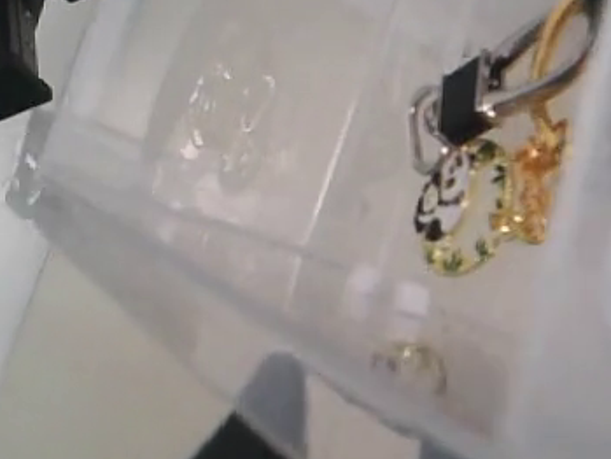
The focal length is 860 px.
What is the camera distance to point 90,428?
0.715 m

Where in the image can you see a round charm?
(489,176)

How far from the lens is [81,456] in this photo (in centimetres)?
71.3

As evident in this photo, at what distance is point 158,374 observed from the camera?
2.084ft

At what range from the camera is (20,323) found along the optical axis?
92.1 cm

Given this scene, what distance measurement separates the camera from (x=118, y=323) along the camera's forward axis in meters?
0.740

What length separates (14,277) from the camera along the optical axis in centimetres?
90.3

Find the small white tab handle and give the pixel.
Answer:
(363, 438)

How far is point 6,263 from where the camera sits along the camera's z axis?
89.5cm

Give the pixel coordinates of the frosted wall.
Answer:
(254, 134)
